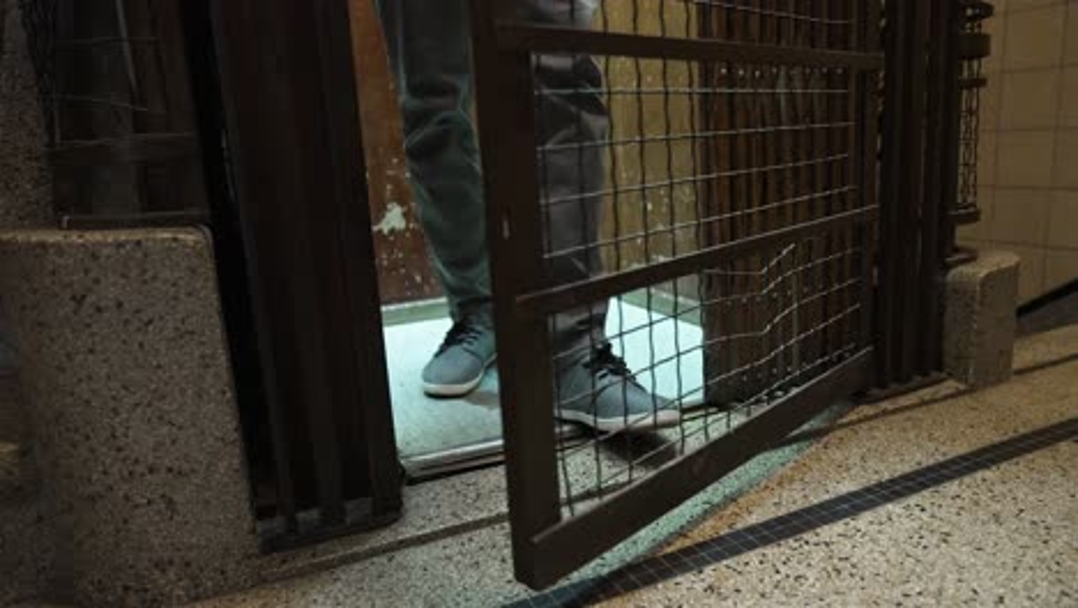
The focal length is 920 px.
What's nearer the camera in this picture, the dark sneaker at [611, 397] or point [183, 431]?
That's point [183, 431].

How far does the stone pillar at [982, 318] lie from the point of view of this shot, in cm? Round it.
About 233 cm.

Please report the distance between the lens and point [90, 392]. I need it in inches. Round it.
Its depth is about 60 in.

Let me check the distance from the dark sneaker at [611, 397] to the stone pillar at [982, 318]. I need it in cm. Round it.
100 cm or so.

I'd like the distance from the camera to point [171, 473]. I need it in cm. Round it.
Estimated at 157 cm.

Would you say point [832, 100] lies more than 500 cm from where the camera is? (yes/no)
No

